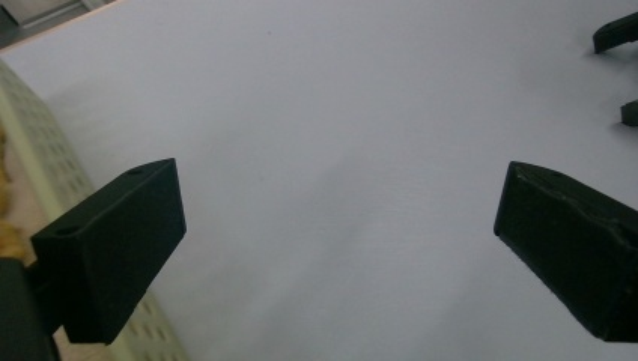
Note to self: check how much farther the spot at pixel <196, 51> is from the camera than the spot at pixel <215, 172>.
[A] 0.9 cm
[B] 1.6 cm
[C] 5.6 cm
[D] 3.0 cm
C
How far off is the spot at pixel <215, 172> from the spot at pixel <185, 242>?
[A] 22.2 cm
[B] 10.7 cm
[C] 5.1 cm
C
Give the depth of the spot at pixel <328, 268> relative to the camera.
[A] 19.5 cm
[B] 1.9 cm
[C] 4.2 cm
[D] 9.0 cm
A
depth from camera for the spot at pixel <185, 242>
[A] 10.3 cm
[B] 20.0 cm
B
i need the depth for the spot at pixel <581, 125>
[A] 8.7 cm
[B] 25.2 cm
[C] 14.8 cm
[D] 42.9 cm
B
